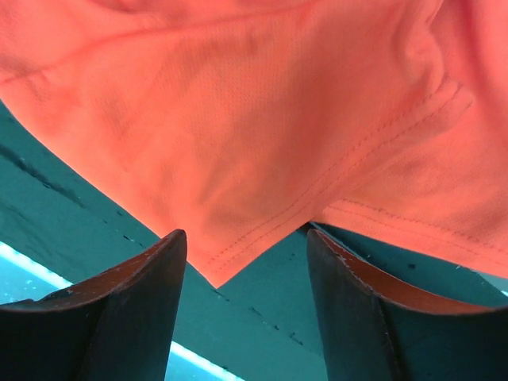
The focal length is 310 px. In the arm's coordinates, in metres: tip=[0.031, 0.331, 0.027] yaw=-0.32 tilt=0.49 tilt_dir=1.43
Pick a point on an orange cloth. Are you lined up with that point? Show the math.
Orange cloth: at (235, 121)
Where the gripper would land: (248, 223)
Gap right in the image ≈ -0.006 m
Gap up in the image ≈ 0.053 m
Image right, in the arm's axes = (cos(yaw), sin(yaw)) = (cos(-0.32), sin(-0.32)) = (0.949, -0.315)
Image up, in the arm's axes = (-sin(yaw), cos(yaw)) = (0.315, 0.949)
Move = gap right · image right + gap up · image up = -0.006 · (0.949, -0.315) + 0.053 · (0.315, 0.949) = (0.011, 0.052) m
Target = tip + move = (0.031, 0.331) + (0.011, 0.052) = (0.042, 0.383) m
Length of the move = √(0.011² + 0.052²) = 0.053 m
Lined up (within 0.02 m)? 0.053 ≥ 0.02, so no
